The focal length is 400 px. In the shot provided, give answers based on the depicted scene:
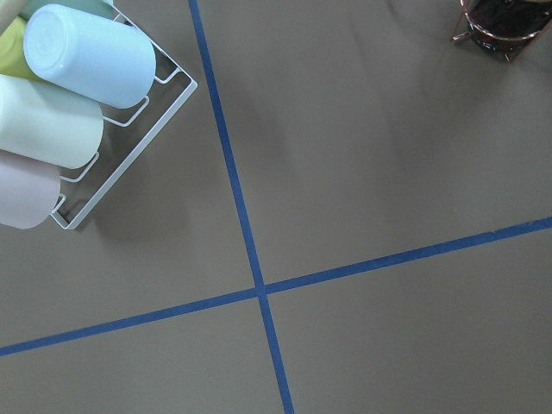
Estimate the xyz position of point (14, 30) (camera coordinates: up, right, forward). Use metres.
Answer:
(0.146, -0.213, 0.324)

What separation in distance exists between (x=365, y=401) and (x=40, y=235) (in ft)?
1.363

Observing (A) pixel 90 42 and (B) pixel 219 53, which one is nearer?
(A) pixel 90 42

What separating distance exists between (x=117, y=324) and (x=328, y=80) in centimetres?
35.8

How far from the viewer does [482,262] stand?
1.249 ft

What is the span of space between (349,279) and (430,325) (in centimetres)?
8.8

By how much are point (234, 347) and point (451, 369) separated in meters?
0.216

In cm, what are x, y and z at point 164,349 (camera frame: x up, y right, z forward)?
(-15.5, -12.4, 44.3)

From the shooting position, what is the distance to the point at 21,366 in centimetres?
48.1

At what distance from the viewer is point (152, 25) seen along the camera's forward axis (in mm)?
474

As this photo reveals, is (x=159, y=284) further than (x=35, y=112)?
Yes

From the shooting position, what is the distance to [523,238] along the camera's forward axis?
0.375 meters

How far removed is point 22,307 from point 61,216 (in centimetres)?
12.1

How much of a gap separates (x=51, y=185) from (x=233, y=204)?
177 millimetres

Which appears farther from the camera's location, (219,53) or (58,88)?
(219,53)

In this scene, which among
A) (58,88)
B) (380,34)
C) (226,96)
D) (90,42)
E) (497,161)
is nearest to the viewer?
(90,42)

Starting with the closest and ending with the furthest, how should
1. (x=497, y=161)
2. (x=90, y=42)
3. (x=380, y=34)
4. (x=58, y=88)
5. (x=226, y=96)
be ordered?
(x=90, y=42)
(x=58, y=88)
(x=497, y=161)
(x=380, y=34)
(x=226, y=96)

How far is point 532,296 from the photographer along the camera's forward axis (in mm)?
370

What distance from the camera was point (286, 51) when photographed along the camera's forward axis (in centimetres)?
43.6

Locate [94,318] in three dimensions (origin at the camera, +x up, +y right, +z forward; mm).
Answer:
(-126, -210, 463)

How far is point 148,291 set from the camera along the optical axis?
1.481ft

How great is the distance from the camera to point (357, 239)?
0.407 metres

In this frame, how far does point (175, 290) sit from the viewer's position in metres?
0.445
